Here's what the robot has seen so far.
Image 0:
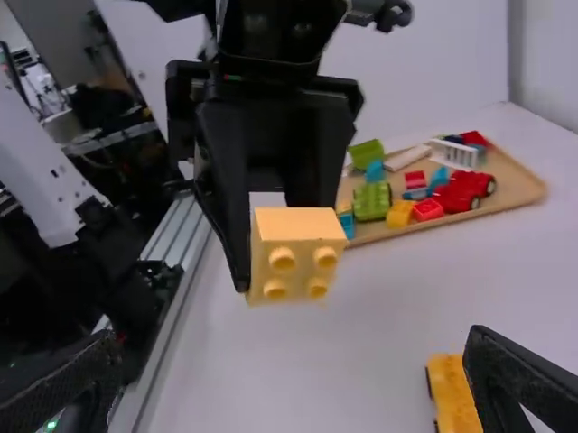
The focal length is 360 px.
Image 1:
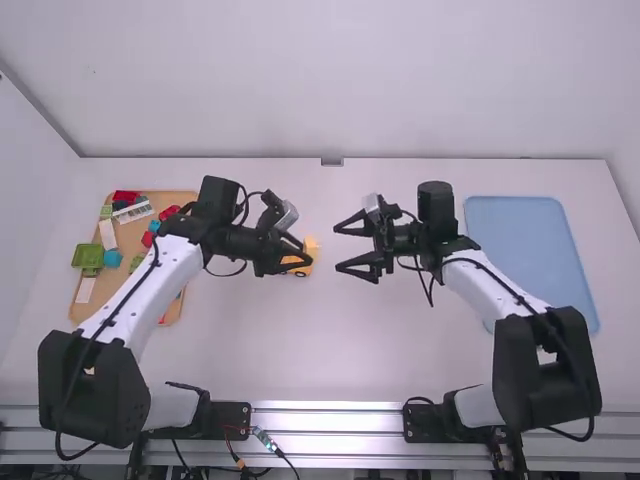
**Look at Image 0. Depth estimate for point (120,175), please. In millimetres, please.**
1795 mm

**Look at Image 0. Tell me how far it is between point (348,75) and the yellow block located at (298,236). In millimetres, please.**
730 mm

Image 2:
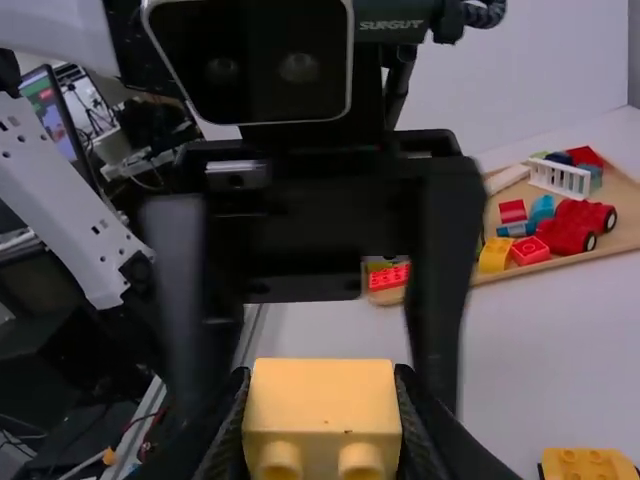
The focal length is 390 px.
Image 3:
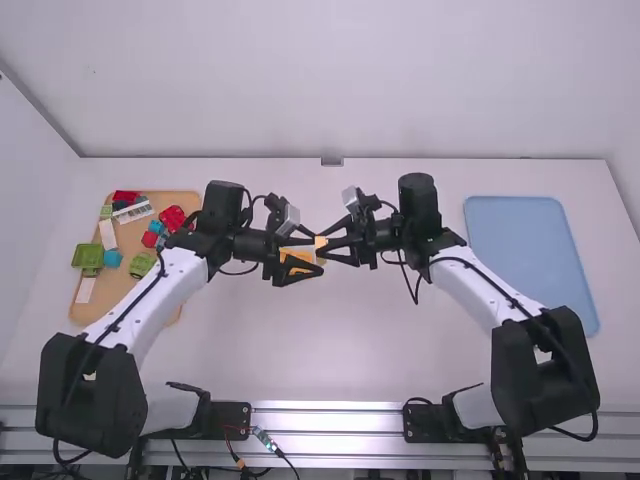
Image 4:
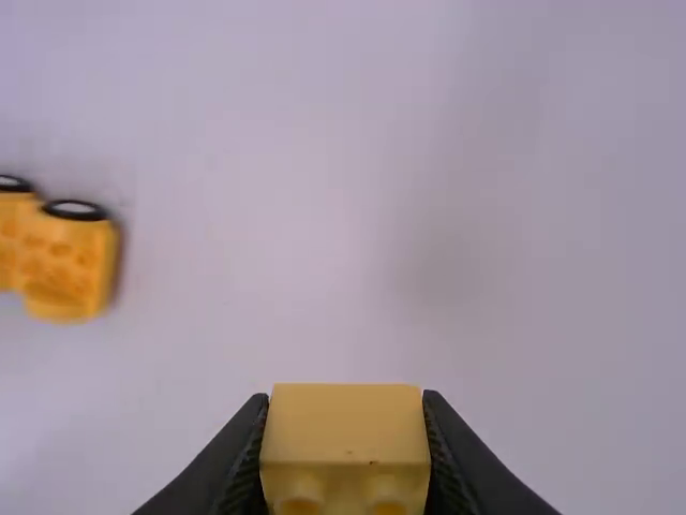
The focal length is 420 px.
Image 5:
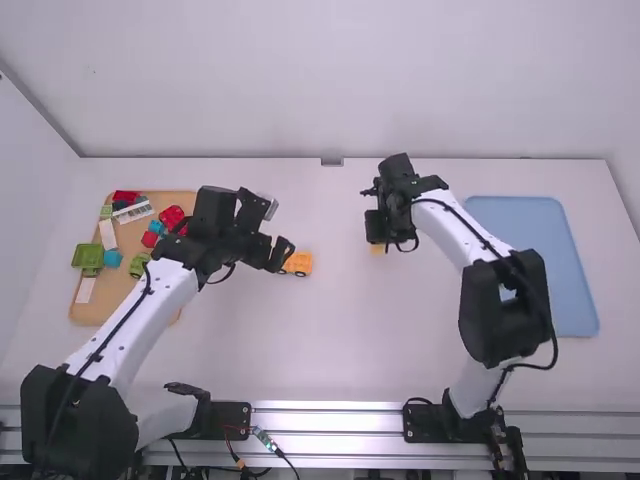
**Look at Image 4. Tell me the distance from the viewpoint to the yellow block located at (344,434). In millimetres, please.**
78 mm

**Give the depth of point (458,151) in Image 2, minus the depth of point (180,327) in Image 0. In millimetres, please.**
-360 mm

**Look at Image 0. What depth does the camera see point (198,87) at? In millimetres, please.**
165 mm

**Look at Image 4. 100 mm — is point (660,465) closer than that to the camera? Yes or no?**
no

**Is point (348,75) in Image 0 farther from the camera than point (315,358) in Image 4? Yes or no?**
yes

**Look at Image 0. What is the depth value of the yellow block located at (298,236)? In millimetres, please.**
123 mm

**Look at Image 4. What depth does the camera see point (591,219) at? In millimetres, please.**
175 mm

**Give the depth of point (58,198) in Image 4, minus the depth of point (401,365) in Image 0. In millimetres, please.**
-122 mm

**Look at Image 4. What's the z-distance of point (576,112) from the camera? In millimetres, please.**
167 mm

